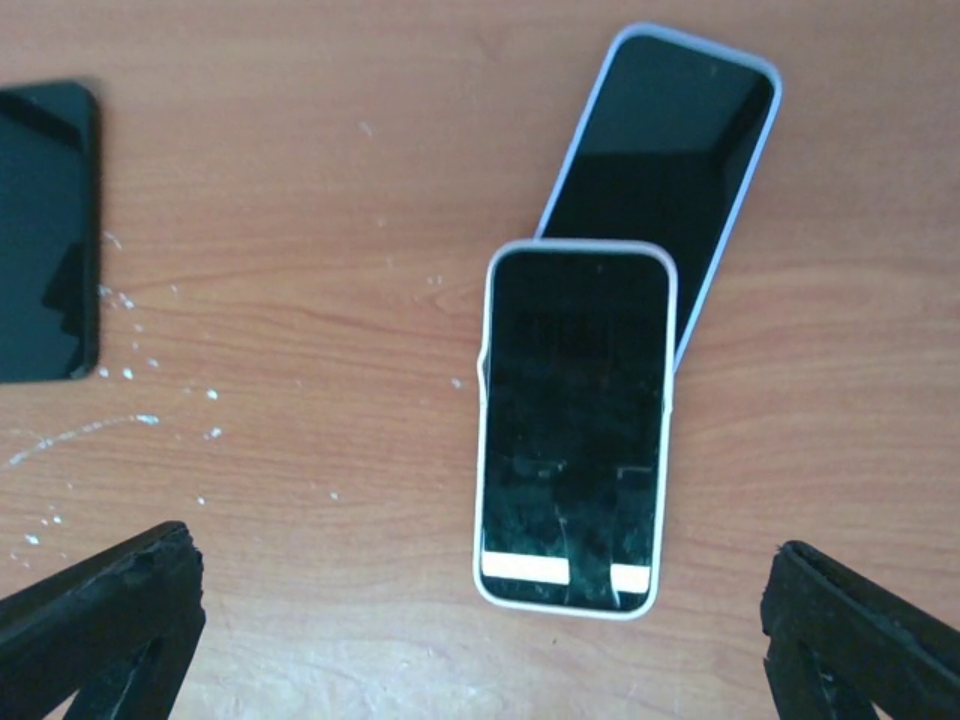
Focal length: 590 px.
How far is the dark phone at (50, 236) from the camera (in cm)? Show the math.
Actual span ≈ 14.7 cm
Edge pixels: (50, 83), (50, 378)
Span in pixels = 378 - 83 = 295 px
Distance = focal length · actual span / span in pixels = 590 · 14.7 / 295 = 29.4 cm
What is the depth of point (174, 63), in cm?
29.0
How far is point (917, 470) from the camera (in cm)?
24.0
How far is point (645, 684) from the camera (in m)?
0.245
